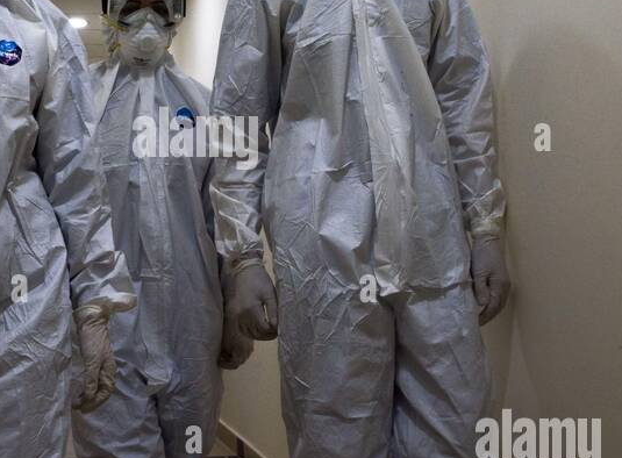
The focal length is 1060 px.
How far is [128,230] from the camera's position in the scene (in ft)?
8.12

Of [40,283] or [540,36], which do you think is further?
[540,36]

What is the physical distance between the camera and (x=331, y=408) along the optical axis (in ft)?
6.17

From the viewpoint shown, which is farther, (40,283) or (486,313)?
(486,313)

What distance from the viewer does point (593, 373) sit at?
6.24 feet

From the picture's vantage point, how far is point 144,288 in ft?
7.95

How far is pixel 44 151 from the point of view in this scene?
183 centimetres

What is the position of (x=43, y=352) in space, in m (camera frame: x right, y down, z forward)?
(-0.42, 0.20, 1.65)

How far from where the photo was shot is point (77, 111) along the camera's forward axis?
1.87m

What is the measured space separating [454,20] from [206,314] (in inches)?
34.7

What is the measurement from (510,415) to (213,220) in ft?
2.74

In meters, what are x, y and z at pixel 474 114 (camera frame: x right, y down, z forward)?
(0.31, -0.22, 2.06)

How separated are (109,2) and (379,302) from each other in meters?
1.31

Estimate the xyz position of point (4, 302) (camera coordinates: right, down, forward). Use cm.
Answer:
(-49, 12, 164)

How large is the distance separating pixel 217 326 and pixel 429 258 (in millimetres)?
746

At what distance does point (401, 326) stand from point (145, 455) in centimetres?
71

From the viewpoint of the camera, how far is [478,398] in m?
1.89

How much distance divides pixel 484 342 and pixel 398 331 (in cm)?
32

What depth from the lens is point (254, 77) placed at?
208cm

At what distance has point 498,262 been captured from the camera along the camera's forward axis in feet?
6.64
